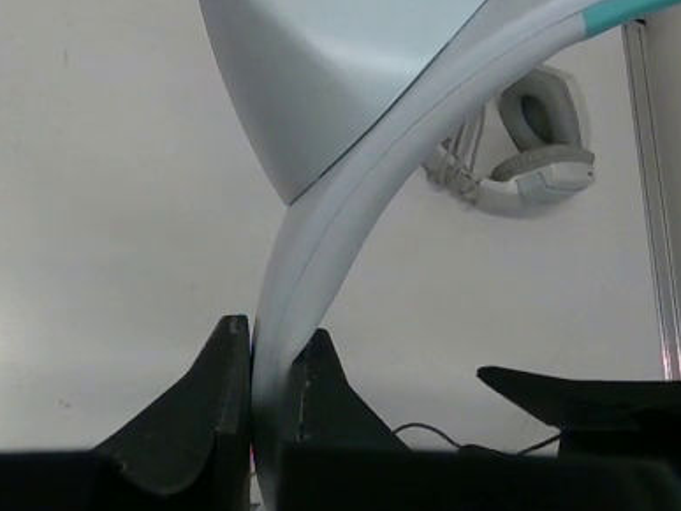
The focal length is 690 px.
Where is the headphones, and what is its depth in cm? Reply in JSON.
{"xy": [535, 115], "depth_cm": 76.9}
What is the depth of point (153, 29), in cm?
64.2
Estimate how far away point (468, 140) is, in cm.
78.5
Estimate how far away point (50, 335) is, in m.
0.548
